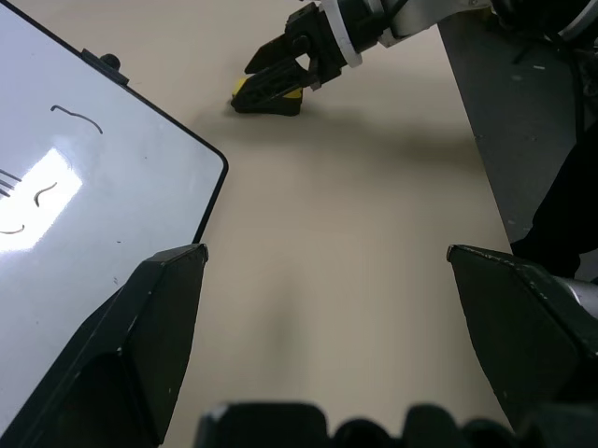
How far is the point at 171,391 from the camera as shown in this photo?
0.075m

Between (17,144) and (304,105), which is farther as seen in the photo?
(304,105)

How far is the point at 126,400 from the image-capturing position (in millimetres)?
63

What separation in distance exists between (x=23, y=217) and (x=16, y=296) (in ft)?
0.130

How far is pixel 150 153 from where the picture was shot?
0.247 metres

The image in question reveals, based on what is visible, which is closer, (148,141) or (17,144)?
(17,144)

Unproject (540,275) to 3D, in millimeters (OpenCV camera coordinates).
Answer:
(48, 10, 73)

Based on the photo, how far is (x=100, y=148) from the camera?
0.729ft

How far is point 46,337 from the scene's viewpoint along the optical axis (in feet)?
0.537

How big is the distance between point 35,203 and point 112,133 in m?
0.069

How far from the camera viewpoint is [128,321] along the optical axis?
0.204 feet

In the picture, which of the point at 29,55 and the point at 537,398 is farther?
the point at 29,55

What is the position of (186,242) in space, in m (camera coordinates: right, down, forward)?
(-0.071, 0.010, 0.235)

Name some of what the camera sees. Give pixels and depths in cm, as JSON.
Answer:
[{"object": "eraser", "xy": [278, 107], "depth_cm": 34.4}]

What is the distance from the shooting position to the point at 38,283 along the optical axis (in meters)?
0.171

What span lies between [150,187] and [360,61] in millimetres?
189

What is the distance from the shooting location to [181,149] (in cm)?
26.7

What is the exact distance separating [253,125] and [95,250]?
0.692 feet
